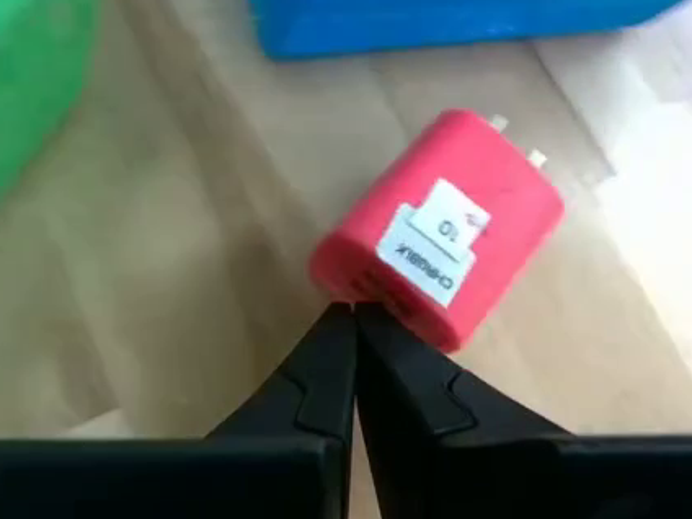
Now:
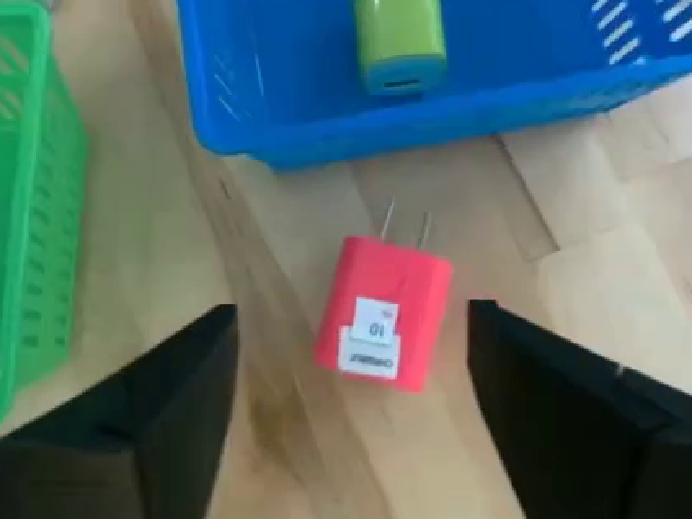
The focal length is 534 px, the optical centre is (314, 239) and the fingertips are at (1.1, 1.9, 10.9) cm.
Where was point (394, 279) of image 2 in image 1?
[495, 183]
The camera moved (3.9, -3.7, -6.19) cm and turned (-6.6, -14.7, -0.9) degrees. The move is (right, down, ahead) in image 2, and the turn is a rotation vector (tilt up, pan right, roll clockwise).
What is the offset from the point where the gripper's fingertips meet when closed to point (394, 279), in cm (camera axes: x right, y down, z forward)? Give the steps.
In image 1: (495, 183)
Lens distortion: small
Corrected for the turn = (495, 183) rotated by (6.6, 14.7, 0.9) degrees = (674, 112)
Parallax in x = 674 − 394 = 280 px
Pixels from centre = 674 − 314 = 360 px
Depth = (focal length × move right − pixels from centre × move ahead) / parallax = (534 × 3.9 − 360 × (-6.19)) / 280 = (2082.6 − (-2228.4)) / 280 = 4311 / 280 = 15.4 cm
Right of the camera = (x − centre x) × depth / focal length = (394 − 314) × 15.4 / 534 = 2.3 cm
Down from the camera = (y − centre y) × depth / focal length = (279 − 239) × 15.4 / 534 = 1.2 cm
From the fingertips = (right, down, depth) − fingertips = (2.3, 1.2, 15.4) − (1.1, 1.9, 10.9) = (1.2, -0.7, 4.5) cm
Between the fingers? no
